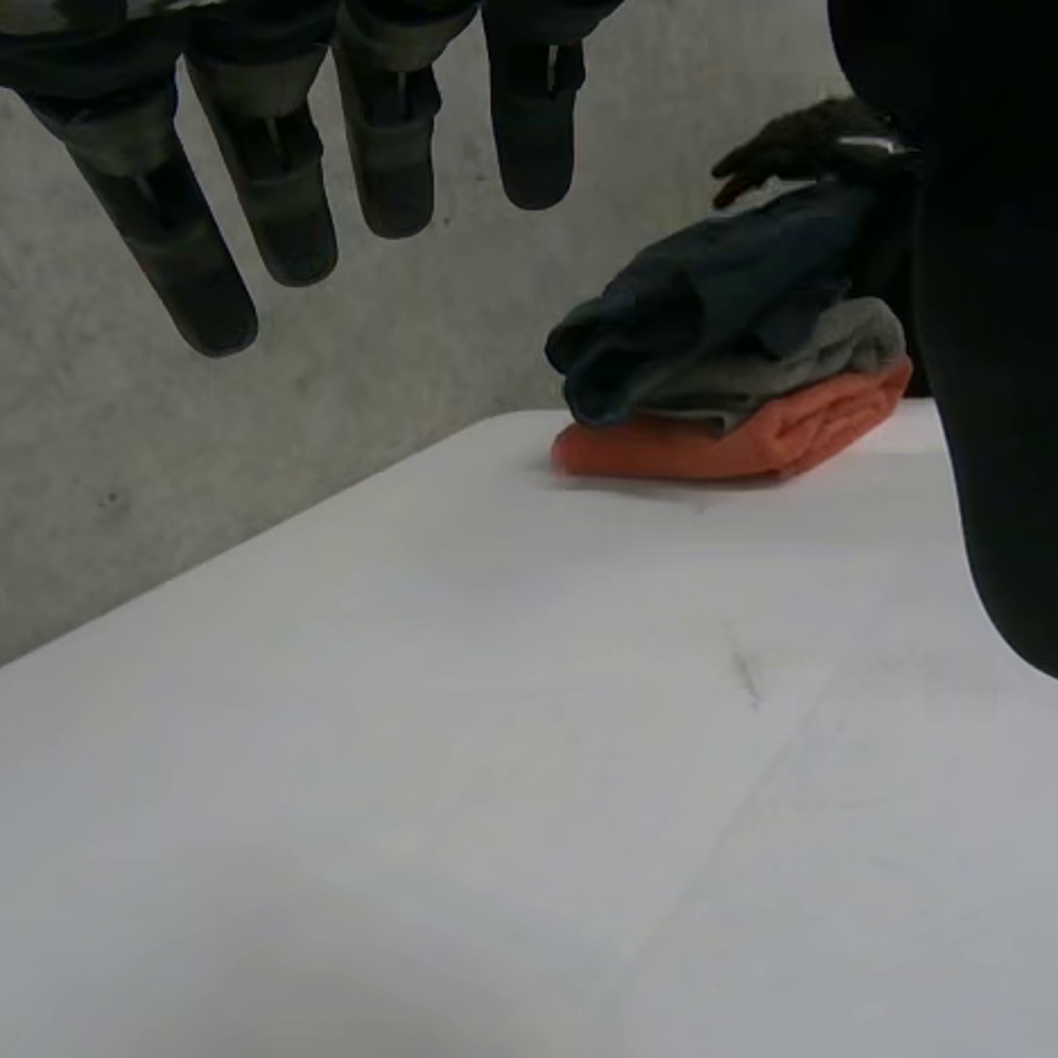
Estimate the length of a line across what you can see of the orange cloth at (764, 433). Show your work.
Physical size ≈ 26.1 cm
Endpoints: (569, 474), (895, 407)
Size in the image = sqrt((895 - 569)^2 + (474 - 407)^2) = 333 px
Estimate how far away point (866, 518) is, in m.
0.54
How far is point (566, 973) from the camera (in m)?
0.28
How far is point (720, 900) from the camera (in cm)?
29.4
